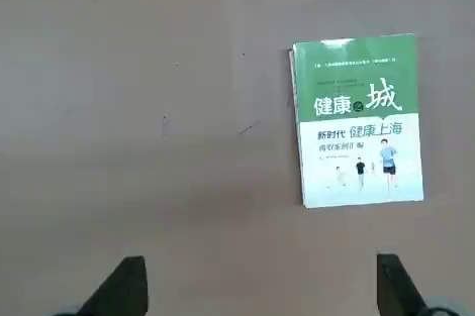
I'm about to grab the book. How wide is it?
6.9 inches
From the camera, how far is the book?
21.9 inches
